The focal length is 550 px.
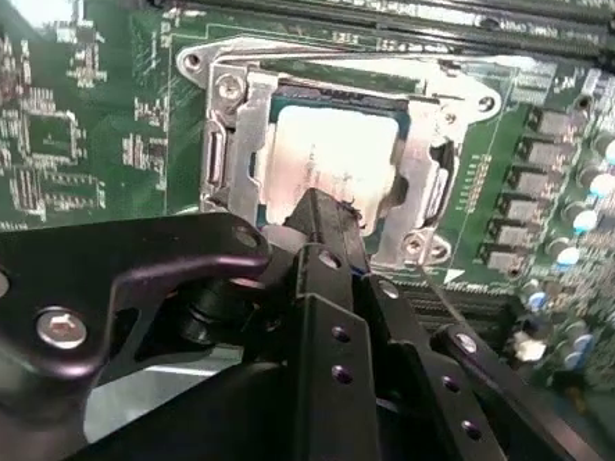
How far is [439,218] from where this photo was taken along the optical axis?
198 millimetres

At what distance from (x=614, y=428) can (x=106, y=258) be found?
0.757ft

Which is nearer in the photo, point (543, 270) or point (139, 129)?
point (139, 129)

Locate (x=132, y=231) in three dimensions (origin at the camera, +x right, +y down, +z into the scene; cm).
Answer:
(-3.1, 0.0, 9.7)

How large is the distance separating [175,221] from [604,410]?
22.1 centimetres

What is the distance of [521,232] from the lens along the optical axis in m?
0.201

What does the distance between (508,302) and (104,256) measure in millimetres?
175

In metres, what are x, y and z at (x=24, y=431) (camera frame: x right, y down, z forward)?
(-0.035, 0.025, 0.065)

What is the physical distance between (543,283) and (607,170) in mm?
50

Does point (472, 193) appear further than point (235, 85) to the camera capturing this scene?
Yes

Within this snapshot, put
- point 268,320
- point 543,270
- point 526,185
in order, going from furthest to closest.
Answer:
1. point 543,270
2. point 526,185
3. point 268,320

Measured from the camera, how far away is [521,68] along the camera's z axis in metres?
0.178

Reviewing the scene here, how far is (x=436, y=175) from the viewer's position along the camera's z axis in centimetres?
18.9

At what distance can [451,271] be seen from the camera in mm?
215

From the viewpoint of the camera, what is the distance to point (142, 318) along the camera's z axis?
9.3 centimetres

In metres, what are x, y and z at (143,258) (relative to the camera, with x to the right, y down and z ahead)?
(-0.027, 0.005, 0.090)

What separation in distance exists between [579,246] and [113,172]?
175 mm

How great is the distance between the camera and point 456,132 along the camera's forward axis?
18.3cm

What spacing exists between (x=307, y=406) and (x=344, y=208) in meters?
0.098

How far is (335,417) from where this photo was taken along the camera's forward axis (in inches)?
2.85

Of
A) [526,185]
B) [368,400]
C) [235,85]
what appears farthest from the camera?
[526,185]

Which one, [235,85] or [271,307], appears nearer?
[271,307]

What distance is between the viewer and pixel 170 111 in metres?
0.180
